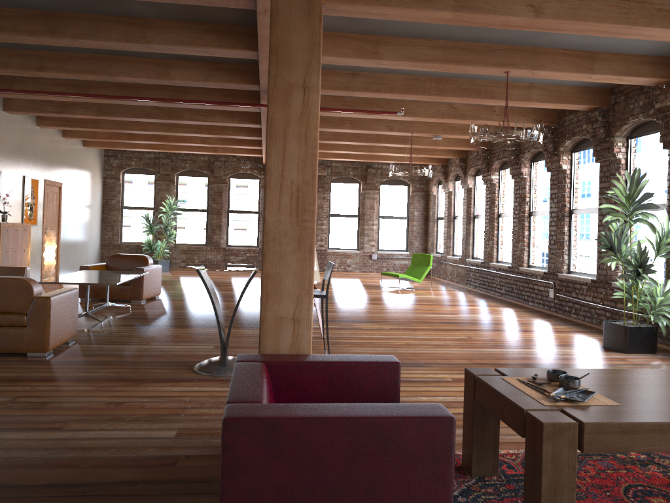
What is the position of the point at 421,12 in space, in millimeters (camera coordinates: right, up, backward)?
(726, 1779, -4857)

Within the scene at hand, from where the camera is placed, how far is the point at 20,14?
5.82m

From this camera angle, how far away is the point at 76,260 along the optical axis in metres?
14.2

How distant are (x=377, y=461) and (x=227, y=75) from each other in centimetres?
626

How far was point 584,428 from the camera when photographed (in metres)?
2.29

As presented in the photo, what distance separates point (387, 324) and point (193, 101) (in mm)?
4158

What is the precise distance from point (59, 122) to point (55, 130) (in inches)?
45.8

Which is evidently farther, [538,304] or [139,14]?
[538,304]

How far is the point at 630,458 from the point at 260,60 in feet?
16.3

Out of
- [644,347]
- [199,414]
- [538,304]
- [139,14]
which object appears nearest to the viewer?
[199,414]

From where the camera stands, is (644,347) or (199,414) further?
(644,347)

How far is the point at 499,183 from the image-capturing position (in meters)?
12.4

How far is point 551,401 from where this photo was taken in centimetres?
255

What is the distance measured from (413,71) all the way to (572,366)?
4.11 metres

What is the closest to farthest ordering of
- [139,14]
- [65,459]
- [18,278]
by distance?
[65,459] < [18,278] < [139,14]

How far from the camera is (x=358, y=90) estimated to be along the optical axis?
7.71 metres

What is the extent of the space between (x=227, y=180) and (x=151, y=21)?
1070 cm

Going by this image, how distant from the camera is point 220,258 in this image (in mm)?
16573

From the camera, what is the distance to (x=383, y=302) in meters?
10.4

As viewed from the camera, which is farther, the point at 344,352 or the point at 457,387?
the point at 344,352

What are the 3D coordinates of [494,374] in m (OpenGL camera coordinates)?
(0.83, -0.78, -3.03)

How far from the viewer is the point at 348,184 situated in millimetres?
17204

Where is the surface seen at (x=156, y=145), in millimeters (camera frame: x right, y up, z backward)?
(-4469, 1977, -14528)
